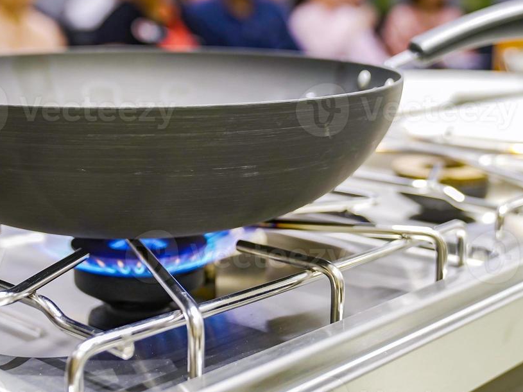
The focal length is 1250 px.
length estimate for the burner cap at x=446, y=174 (inches) = 3.0
Distance (the burner cap at x=446, y=174, the black wok at x=142, y=122) (inches) = 15.9
farther item, the black wok at x=142, y=122 vs the burner cap at x=446, y=174 = burner cap
